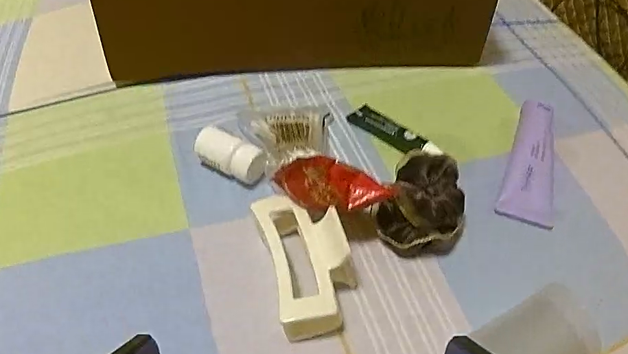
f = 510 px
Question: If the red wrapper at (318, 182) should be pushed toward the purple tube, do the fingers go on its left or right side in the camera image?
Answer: Left

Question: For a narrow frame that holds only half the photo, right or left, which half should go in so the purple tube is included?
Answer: Right

